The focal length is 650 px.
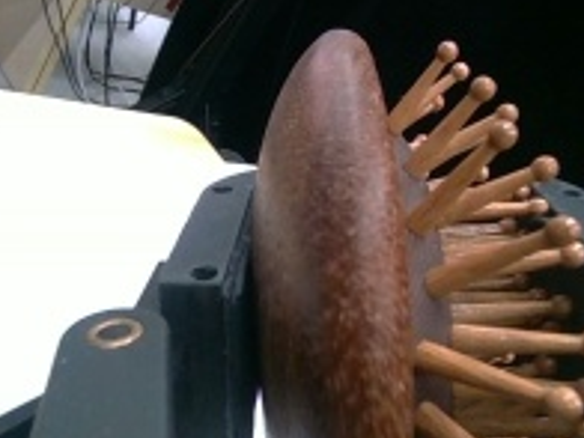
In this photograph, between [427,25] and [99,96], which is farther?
[99,96]

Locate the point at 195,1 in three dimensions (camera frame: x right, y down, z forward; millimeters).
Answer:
(-211, -477, 1406)

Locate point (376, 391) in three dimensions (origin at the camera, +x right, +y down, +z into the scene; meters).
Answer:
(0.009, 0.018, 0.069)

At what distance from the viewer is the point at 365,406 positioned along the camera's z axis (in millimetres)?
69

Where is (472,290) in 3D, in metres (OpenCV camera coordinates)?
(0.028, 0.011, 0.098)

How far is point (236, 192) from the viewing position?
0.384 feet

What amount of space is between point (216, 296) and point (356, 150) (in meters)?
0.025

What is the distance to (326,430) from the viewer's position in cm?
7.1

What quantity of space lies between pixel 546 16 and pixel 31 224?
1068 mm

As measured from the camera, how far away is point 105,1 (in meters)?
1.634

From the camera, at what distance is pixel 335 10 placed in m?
1.482

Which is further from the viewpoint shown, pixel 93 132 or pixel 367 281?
pixel 93 132

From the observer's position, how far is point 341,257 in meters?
0.074

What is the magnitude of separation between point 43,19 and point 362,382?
1715 millimetres

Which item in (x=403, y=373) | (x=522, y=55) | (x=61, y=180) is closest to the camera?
(x=403, y=373)

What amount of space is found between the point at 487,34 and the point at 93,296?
3.600 feet

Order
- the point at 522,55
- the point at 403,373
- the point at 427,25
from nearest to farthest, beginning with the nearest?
the point at 403,373 < the point at 522,55 < the point at 427,25

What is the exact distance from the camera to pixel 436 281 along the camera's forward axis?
91 mm

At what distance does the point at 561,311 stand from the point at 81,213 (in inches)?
14.84

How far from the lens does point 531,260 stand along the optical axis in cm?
8.9

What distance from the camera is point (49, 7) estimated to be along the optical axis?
1534mm

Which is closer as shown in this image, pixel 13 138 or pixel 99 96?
pixel 13 138

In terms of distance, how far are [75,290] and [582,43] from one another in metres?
1.049
